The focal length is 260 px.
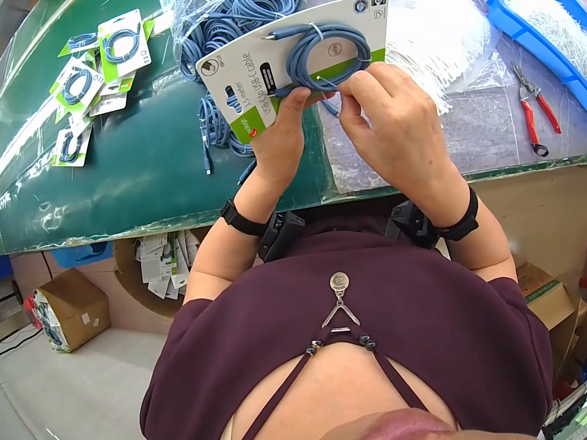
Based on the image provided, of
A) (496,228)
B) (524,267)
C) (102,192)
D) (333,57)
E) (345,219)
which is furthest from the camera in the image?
(524,267)

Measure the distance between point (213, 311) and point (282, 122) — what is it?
7.63 inches

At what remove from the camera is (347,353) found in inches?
7.17

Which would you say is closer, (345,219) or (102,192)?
(345,219)

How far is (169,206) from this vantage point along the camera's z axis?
441 millimetres

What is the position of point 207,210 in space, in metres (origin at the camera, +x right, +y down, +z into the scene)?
(-0.149, -0.016, 0.429)

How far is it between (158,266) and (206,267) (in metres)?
0.737

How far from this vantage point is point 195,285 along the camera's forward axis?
1.104ft

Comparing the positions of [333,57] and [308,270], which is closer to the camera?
[333,57]

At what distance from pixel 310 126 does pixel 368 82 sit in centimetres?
20.9

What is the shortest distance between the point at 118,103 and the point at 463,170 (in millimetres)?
632

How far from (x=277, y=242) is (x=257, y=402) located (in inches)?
8.13

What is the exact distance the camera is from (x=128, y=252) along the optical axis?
37.01 inches

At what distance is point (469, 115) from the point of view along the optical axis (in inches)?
12.29

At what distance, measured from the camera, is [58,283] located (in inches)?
49.82

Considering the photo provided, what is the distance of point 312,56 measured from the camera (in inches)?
7.66

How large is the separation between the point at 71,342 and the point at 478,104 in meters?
2.204

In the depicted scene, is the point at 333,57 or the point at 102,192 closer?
the point at 333,57

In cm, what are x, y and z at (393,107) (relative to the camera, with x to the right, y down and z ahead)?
(7.1, -7.8, 16.0)

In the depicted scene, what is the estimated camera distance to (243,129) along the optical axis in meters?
0.220

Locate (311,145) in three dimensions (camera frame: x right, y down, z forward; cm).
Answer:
(2.7, -11.0, 37.4)

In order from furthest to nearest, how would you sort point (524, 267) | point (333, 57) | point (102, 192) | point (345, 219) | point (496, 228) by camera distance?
point (524, 267) > point (102, 192) > point (345, 219) > point (496, 228) > point (333, 57)

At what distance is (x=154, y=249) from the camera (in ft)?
3.027
